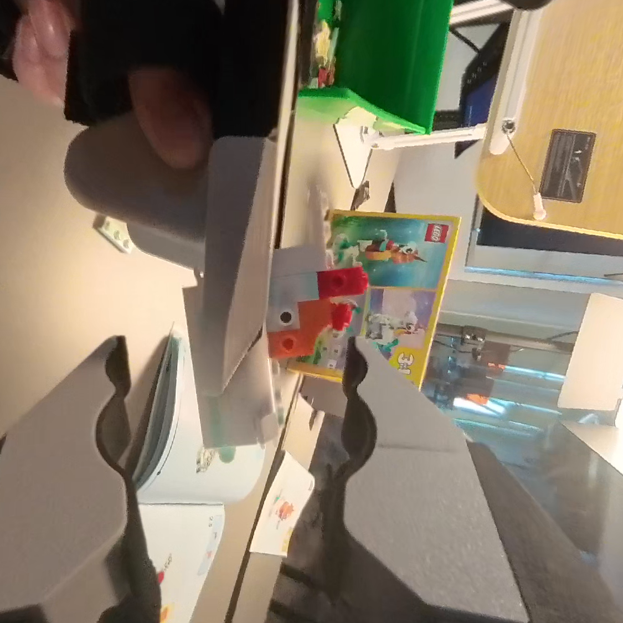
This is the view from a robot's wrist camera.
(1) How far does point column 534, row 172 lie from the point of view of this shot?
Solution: 52.0 centimetres.
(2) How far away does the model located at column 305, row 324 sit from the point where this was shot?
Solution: 13.5 centimetres.
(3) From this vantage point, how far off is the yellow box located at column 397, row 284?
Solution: 50.4 centimetres.
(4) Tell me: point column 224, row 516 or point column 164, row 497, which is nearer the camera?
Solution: Point column 164, row 497.
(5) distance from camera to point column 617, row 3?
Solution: 54.6 centimetres.
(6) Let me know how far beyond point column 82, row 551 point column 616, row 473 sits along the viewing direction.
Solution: 448.8 centimetres.
